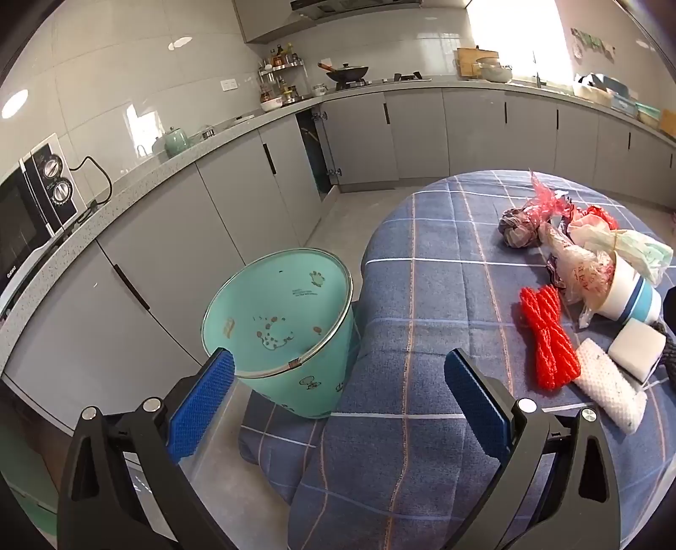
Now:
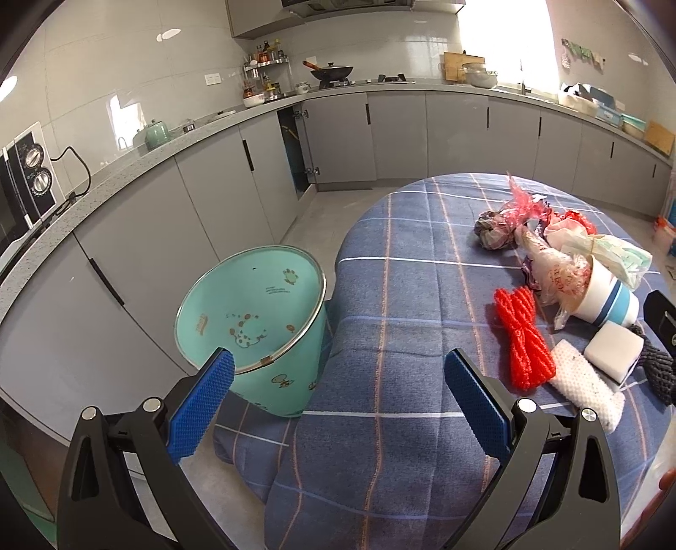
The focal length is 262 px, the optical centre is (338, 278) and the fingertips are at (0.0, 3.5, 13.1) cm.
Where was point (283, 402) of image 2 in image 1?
[310, 404]
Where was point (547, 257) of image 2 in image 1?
[571, 254]
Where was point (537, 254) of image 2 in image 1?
[561, 251]
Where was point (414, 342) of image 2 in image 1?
[442, 344]
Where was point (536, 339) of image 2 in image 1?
[561, 338]
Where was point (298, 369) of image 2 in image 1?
[326, 371]
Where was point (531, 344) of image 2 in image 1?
[556, 343]
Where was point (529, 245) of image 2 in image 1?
[553, 242]
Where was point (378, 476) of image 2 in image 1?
[404, 477]
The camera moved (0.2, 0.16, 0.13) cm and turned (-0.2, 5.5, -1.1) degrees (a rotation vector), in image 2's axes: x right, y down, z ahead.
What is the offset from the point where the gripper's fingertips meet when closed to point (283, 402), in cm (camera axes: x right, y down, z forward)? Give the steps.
Match in image 1: (310, 404)
Lens distortion: too large to triangulate
Depth by eye ~ 33.5 cm
Right of the camera ~ -7.8 cm
Down from the camera ~ 17.6 cm
From the fingertips = (right, down, depth) - fingertips = (-7.8, 17.6, 33.5) - (0.0, 3.5, 13.1) = (-7.8, 14.1, 20.4) cm
Is that point where the fingertips would close? no
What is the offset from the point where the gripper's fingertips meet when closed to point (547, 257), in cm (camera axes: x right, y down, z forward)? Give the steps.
Match in image 1: (571, 254)
Lens distortion: too large to triangulate
Depth by eye ~ 21.0 cm
Right of the camera ~ 22.1 cm
Down from the camera ~ -2.3 cm
From the fingertips = (right, down, depth) - fingertips = (22.1, -2.3, 21.0) - (0.0, 3.5, 13.1) = (22.1, -5.8, 7.9) cm
Is that point where the fingertips would close? no
